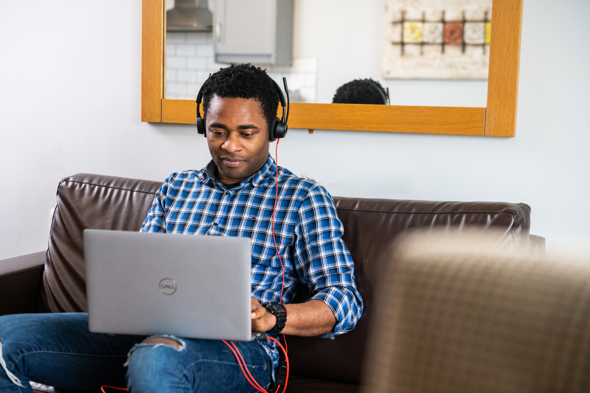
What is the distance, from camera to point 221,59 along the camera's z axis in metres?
1.83

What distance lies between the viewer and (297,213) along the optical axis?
1329 millimetres

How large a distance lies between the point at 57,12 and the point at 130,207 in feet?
3.36

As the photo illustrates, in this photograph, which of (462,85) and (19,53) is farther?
(19,53)

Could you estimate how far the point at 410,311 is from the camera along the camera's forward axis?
0.36m

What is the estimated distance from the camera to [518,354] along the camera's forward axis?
0.32 meters

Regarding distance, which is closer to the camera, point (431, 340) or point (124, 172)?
point (431, 340)

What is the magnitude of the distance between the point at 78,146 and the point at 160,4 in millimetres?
689

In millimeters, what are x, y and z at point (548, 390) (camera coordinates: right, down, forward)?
(151, 116, 297)

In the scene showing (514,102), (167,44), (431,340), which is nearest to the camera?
(431,340)

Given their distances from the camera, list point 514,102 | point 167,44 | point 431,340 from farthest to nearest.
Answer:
1. point 167,44
2. point 514,102
3. point 431,340

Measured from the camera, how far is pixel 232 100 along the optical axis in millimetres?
1378

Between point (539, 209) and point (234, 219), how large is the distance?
0.92 metres

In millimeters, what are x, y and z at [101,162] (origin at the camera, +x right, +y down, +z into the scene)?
(-803, -140, 2074)

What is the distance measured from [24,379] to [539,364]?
114 centimetres

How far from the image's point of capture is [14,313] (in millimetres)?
1587

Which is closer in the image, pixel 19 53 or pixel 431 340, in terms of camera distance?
pixel 431 340

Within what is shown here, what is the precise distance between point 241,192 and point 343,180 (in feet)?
1.47

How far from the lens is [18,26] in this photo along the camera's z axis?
2146 mm

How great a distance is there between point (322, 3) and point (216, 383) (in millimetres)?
1241

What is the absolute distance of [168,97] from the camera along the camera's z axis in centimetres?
190

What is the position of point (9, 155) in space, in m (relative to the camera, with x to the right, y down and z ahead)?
(-1.26, -0.18, 2.21)

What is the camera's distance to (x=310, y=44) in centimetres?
169
